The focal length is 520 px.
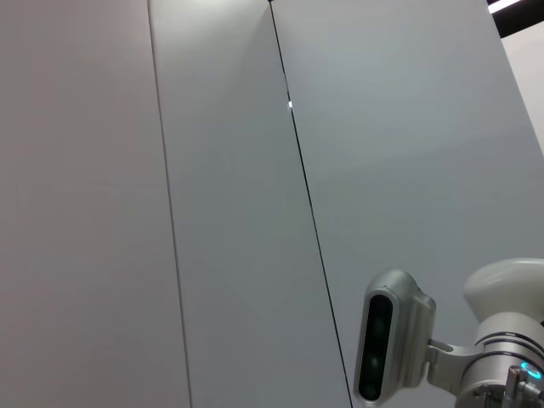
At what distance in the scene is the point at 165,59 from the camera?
0.78 metres

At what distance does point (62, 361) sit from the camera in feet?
1.62

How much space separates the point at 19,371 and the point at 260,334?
0.41m

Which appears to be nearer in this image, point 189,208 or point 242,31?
point 189,208

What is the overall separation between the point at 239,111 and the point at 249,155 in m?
0.08

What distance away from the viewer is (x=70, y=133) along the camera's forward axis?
0.58m

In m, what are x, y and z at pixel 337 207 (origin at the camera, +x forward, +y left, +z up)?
(1.026, -0.140, -0.003)

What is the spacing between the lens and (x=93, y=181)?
58.9 cm

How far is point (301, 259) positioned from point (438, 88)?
0.41 meters

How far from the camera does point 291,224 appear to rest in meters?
1.00

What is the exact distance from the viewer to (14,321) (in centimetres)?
46.3

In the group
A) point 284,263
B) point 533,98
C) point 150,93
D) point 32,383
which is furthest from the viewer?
point 533,98

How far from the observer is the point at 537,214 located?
2.756ft

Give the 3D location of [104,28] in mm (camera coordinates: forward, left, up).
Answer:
(675, 210, 230)

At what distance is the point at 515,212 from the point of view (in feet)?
2.81

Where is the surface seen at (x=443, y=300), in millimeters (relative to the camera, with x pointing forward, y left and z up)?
(895, -303, -162)

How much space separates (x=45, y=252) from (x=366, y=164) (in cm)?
65.7

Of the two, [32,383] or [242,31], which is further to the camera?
[242,31]

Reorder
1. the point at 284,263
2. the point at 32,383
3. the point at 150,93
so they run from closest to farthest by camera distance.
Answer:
the point at 32,383 < the point at 150,93 < the point at 284,263

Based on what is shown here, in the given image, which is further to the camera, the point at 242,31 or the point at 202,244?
the point at 242,31

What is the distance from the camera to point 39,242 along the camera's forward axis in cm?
50.7

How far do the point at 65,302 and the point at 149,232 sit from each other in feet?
0.51

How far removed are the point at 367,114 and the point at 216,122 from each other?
0.33 metres
